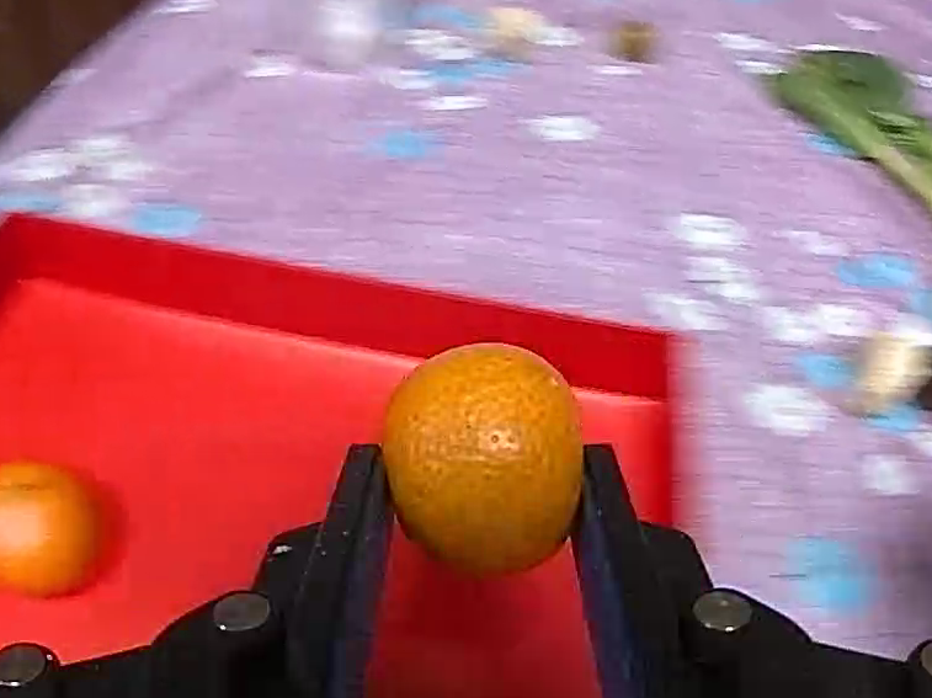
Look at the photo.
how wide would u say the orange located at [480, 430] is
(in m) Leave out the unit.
0.028

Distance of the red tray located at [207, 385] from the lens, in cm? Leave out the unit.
22.4

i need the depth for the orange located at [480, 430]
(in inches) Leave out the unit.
4.0

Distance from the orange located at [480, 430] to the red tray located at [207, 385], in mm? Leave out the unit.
150

